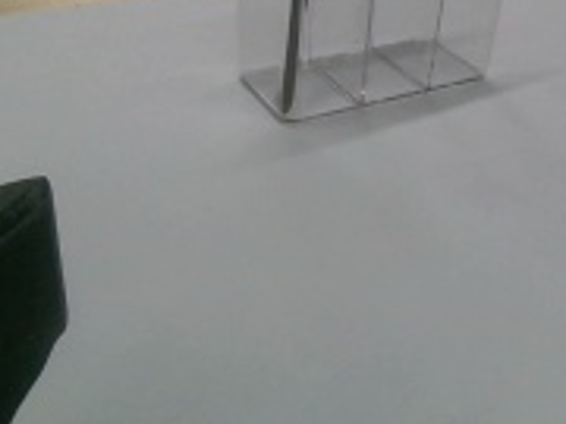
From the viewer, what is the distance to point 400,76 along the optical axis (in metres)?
0.337

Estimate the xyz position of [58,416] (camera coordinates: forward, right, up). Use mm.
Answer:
(200, -63, -57)

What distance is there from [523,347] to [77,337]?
0.143 meters

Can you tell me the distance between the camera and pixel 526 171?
0.982ft

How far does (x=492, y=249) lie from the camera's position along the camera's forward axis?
25.8 centimetres

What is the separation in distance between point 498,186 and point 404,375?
0.113 m

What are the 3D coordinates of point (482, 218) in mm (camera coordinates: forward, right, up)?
(272, 81, -2)

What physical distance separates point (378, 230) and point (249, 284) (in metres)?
0.057

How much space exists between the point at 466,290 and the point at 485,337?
0.022 m

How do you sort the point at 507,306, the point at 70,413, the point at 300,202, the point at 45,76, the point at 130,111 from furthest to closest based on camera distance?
the point at 45,76 → the point at 130,111 → the point at 300,202 → the point at 507,306 → the point at 70,413

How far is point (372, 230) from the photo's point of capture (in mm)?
265

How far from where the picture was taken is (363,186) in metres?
0.287

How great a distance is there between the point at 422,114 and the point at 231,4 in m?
0.173

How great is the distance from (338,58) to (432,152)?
0.062 meters

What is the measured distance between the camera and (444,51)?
34.0 centimetres

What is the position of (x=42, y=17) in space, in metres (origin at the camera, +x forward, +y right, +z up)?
(0.419, -0.148, 0.121)

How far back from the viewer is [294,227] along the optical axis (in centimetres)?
26.6

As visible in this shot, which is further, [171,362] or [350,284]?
[350,284]

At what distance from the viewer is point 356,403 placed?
0.668 feet

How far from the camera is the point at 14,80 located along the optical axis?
35.6cm

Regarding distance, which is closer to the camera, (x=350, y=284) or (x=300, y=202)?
(x=350, y=284)

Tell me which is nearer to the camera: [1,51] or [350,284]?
[350,284]

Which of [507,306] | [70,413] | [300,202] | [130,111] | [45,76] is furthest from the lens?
[45,76]
